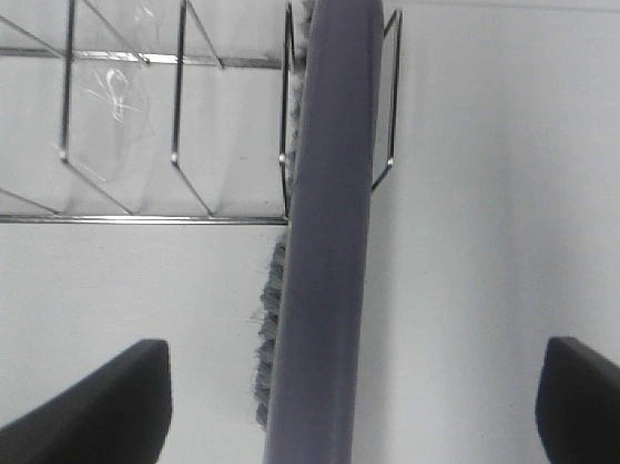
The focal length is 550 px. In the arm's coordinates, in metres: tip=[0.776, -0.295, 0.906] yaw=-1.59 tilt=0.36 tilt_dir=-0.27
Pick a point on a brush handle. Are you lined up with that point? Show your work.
Brush handle: pixel (308, 430)
Where the gripper would land: (330, 319)
Offset right in the picture ≈ -0.008 m
Offset up in the picture ≈ -0.036 m
Picture right, in the arm's axes = (cos(yaw), sin(yaw)) = (cos(-1.59), sin(-1.59)) = (-0.019, -1.000)
Picture up, in the arm's axes = (-sin(yaw), cos(yaw)) = (1.000, -0.019)
Move = offset right × picture right + offset up × picture up = -0.008 × (-0.019, -1.000) + (-0.036) × (1.000, -0.019) = (-0.036, 0.009) m
Goal = tip + move = (0.776, -0.295) + (-0.036, 0.009) = (0.740, -0.286) m
Length of the move = √((-0.036)² + 0.009²) = 0.037 m
Lined up (within 0.02 m)? 0.037 ≥ 0.02, so no
